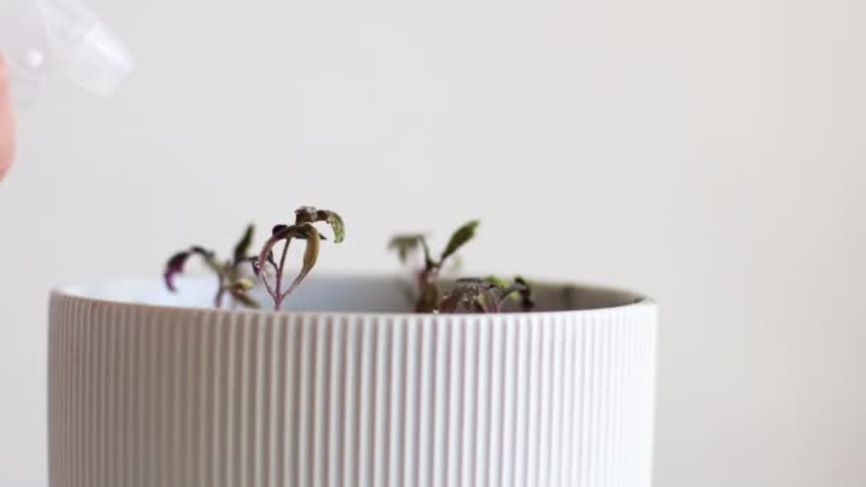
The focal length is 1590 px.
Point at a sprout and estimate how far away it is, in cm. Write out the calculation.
Location: (287, 239)
Edges: (265, 288), (326, 210)
Apparent span = sqrt((326 - 265)^2 + (288 - 210)^2) = 99 px
Actual span: about 2.0 cm
Distance from the camera = focal length * actual span / apparent span = 1590 * 2.0 / 99 = 32.1 cm
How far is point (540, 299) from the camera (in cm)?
40.4
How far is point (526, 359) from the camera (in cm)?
30.0
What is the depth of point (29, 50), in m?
0.362
